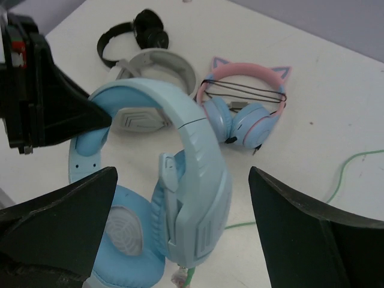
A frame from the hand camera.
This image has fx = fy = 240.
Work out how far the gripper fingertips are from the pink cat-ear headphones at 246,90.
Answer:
The separation between the fingertips and the pink cat-ear headphones at 246,90 measures 40.7 cm.
